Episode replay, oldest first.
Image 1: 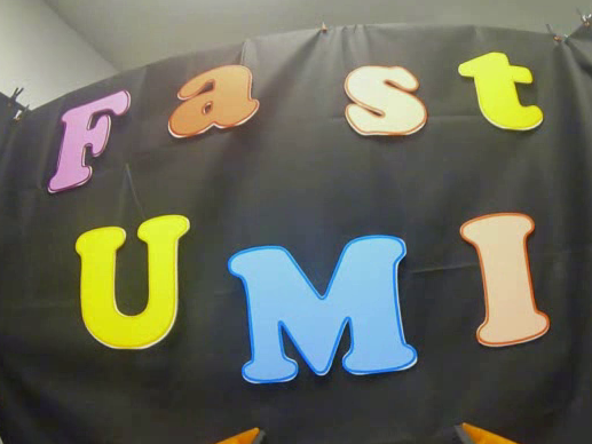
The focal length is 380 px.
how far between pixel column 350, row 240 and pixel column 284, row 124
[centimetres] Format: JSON {"answer_cm": 34.2}
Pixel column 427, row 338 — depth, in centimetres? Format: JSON {"answer_cm": 61.8}
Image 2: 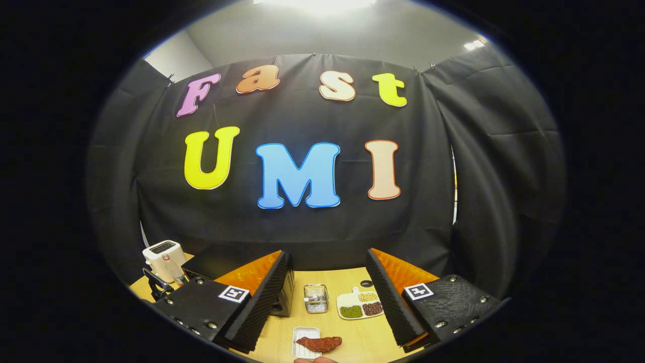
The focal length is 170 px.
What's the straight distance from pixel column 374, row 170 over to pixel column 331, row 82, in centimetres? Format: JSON {"answer_cm": 55.2}
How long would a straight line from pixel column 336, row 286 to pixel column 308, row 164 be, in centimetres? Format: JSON {"answer_cm": 56.8}
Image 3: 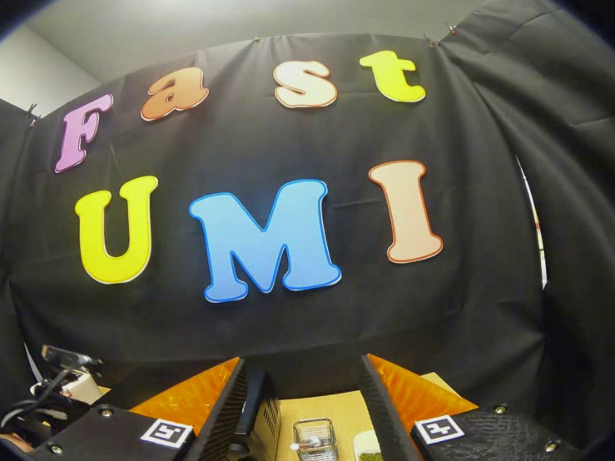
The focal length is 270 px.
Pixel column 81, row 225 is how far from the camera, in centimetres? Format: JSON {"answer_cm": 58.3}
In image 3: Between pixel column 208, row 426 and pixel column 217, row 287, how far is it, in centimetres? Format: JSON {"answer_cm": 57.1}
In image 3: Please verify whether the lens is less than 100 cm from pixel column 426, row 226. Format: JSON {"answer": true}
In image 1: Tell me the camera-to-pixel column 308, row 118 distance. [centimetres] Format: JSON {"answer_cm": 80.5}
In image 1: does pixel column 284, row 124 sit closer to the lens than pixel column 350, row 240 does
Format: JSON {"answer": false}
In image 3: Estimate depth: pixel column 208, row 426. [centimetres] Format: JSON {"answer_cm": 6.5}
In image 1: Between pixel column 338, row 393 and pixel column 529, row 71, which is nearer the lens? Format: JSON {"answer": "pixel column 338, row 393"}
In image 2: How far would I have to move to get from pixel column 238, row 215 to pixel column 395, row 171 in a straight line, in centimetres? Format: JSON {"answer_cm": 72.3}
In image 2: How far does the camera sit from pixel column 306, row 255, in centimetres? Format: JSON {"answer_cm": 62.6}
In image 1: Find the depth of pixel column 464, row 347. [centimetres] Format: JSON {"answer_cm": 59.9}
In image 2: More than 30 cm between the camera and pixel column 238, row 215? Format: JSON {"answer": true}
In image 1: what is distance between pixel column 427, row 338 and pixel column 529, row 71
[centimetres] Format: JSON {"answer_cm": 84.0}
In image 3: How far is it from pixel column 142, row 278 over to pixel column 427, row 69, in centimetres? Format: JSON {"answer_cm": 119.0}
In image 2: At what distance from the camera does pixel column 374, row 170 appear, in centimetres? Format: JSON {"answer_cm": 66.9}
